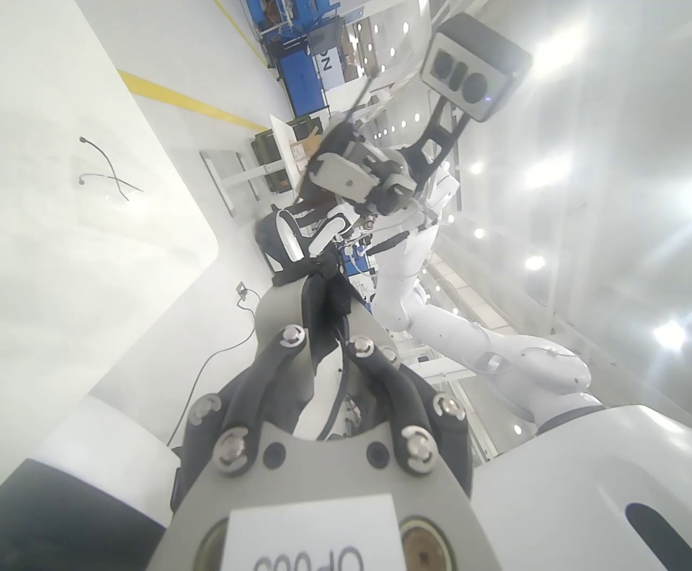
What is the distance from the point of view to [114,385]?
2.855ft

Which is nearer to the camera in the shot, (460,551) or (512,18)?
(460,551)

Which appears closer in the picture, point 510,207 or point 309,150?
point 309,150

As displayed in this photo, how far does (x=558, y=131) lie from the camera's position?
124.44 inches

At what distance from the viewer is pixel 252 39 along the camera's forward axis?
413.6 cm

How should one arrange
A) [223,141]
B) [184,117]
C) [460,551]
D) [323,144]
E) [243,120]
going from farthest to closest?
[243,120]
[223,141]
[184,117]
[323,144]
[460,551]

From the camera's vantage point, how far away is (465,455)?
0.208 ft

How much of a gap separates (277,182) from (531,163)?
12.392ft

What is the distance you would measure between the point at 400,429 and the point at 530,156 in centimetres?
501.0

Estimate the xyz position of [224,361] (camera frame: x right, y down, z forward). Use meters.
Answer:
(-0.657, 0.469, 1.454)

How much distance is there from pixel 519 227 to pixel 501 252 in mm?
680

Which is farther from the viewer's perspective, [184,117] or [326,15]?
[326,15]

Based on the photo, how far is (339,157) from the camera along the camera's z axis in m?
0.151

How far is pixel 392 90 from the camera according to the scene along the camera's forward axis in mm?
5878

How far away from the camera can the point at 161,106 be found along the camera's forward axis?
1529 mm

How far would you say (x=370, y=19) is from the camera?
521.2cm

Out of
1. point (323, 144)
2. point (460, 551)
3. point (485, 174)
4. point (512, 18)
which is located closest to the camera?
point (460, 551)

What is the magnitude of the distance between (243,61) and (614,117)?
4.583m

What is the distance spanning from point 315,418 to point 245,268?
68.92 inches

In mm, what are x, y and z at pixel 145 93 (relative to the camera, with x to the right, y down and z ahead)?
(-1102, -1118, 1419)

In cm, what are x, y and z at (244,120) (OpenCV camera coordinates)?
(-105.7, -193.9, 287.2)

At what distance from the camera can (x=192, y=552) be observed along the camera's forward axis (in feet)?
0.153

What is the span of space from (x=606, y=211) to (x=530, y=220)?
1.049 meters
